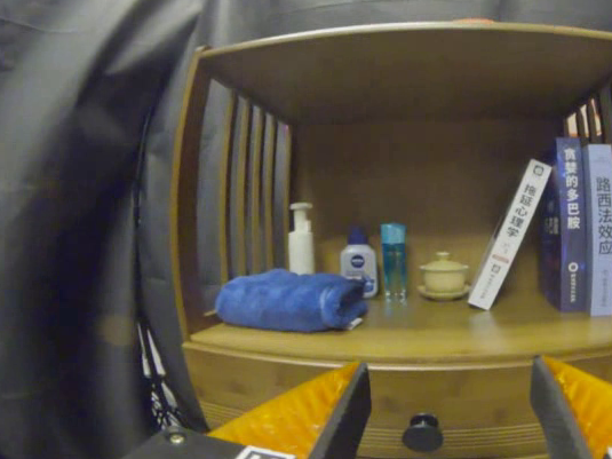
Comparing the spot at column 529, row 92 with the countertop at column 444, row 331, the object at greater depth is the spot at column 529, row 92.
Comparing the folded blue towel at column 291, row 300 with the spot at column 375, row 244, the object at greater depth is the spot at column 375, row 244.
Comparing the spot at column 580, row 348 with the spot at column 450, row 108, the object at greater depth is the spot at column 450, row 108.
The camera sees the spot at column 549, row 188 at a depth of 0.448 m.
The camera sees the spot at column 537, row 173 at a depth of 0.444 m.
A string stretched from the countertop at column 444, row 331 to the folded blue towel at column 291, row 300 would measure 0.181 m.
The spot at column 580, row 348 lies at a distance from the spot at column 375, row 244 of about 0.450 m.
